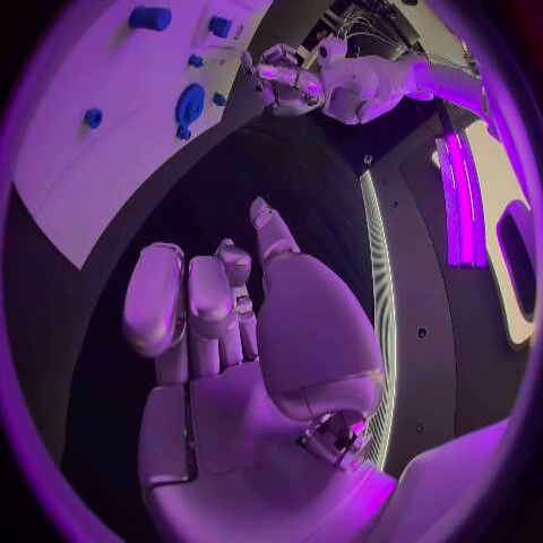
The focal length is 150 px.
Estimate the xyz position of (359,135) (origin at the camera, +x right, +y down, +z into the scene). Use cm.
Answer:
(149.7, -178.1, 184.9)

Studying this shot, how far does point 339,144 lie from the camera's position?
81.67 inches

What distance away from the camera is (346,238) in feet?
4.299

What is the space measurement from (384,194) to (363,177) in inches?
28.41

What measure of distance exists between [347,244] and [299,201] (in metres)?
0.587

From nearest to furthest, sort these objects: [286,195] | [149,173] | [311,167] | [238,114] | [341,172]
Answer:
[149,173] → [238,114] → [286,195] → [311,167] → [341,172]

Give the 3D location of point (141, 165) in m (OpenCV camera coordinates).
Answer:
(-0.185, -0.123, 0.156)

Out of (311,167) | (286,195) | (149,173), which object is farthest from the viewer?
(311,167)

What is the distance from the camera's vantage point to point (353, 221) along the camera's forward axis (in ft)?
4.957

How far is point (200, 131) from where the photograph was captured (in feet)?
0.841

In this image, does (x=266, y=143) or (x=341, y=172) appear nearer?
(x=266, y=143)

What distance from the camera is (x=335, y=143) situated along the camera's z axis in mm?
2084

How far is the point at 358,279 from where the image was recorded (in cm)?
122.2

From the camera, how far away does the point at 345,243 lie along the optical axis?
126.6 cm

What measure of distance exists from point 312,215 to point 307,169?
1.548 feet

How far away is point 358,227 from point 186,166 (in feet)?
5.725

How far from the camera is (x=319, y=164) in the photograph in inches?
58.43

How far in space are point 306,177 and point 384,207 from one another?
1.254 m

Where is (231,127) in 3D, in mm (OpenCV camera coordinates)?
(-120, -376, 406)

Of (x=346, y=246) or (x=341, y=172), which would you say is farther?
(x=341, y=172)

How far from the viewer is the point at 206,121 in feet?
0.818

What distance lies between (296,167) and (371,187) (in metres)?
1.615
